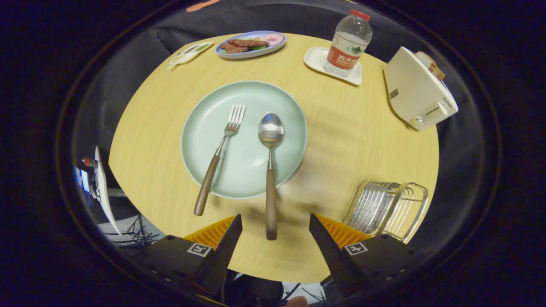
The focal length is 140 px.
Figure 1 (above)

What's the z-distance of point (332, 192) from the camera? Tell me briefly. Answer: Somewhere near 19.1 cm.
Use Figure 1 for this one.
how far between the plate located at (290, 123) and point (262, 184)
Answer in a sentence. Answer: I get 11.0 cm.
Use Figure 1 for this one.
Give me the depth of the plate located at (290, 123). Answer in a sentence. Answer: It's roughly 20.3 cm from the lens.
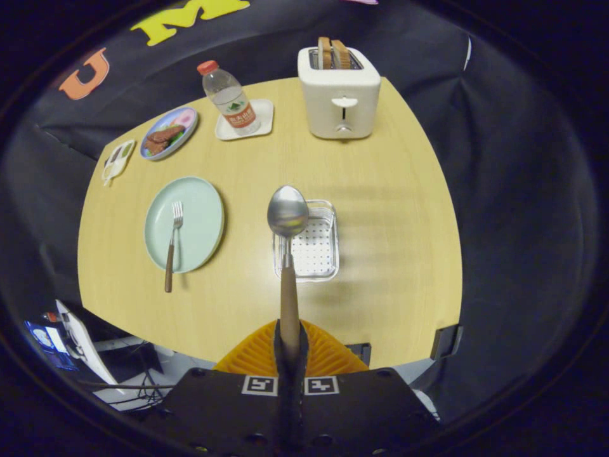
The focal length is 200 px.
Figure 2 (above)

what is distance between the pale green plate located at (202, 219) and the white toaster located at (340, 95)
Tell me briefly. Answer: Close to 33.1 cm.
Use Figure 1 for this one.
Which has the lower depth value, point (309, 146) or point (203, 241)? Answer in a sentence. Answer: I'd say point (203, 241).
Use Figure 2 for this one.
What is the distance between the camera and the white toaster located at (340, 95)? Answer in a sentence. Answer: That's 22.3 cm.
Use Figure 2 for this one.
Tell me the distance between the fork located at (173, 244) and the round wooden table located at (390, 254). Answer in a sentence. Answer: That's roughly 37.5 cm.
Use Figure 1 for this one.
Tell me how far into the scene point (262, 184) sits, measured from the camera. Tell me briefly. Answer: 18.5 cm from the camera.
